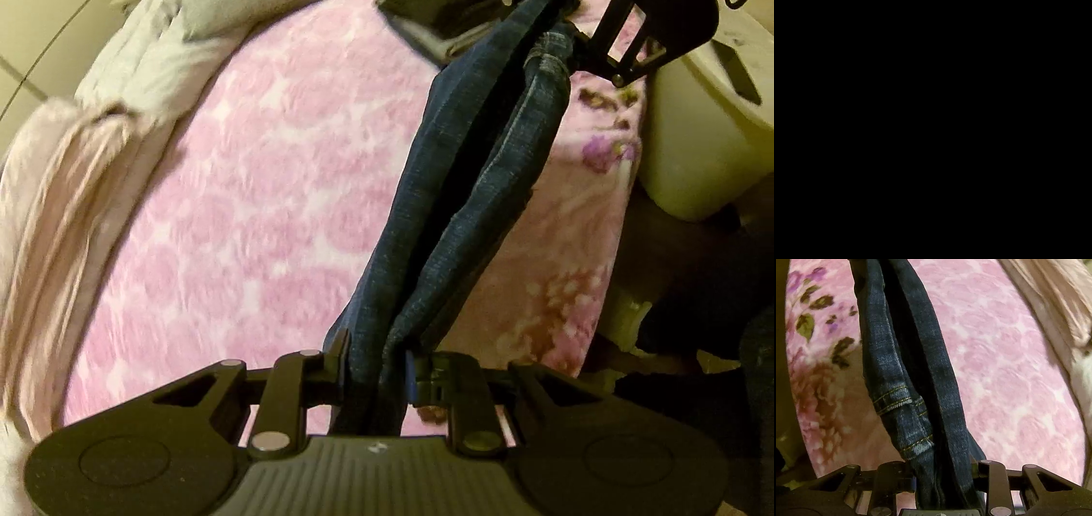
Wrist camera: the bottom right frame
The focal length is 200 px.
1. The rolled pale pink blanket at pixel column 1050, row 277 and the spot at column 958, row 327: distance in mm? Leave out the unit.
420
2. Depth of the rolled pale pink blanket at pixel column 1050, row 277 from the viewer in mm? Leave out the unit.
554
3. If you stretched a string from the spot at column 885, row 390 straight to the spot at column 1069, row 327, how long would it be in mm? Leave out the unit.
710
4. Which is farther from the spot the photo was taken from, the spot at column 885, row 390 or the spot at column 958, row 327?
spot at column 958, row 327
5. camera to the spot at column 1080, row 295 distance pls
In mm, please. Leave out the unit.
485
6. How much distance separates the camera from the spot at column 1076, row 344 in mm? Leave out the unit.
563
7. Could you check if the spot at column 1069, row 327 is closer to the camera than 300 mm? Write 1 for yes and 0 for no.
0
